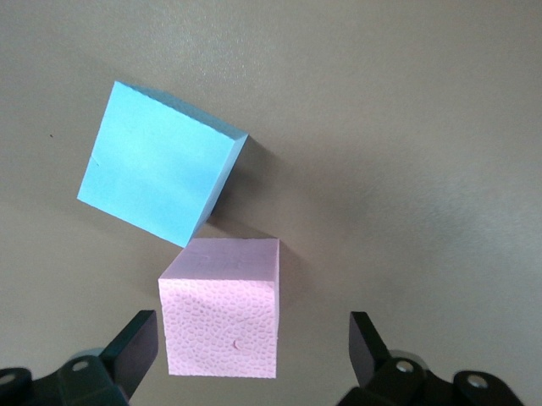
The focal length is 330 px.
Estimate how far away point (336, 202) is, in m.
0.218
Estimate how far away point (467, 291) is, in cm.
23.1
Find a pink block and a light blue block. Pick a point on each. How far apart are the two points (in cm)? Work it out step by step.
Pink block: pixel (218, 288), depth ≈ 16.9 cm
Light blue block: pixel (164, 156), depth ≈ 15.4 cm
Offset in the image plane ≈ 7.0 cm
Depth offset = 16.9 - 15.4 = 1.5 cm
Straight-line distance = sqrt(offset in the image plane^2 + depth offset^2) = sqrt(7.0^2 + 1.5^2) = 7.2 cm
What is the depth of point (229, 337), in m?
0.176
